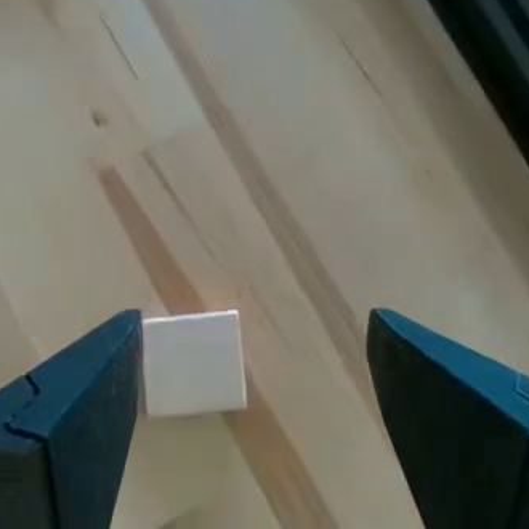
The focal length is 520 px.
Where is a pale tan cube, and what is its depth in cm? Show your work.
Position in the image: (194, 364)
Endpoints: (188, 315), (197, 414)
Size in pixels = √((197 - 188)² + (414 - 315)²) = 99 px
Real size ≈ 3.2 cm
Distance = focal length · real size / size in pixels = 520 · 3.2 / 99 = 16.8 cm
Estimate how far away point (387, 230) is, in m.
0.18
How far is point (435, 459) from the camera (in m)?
0.08
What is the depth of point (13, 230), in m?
0.17
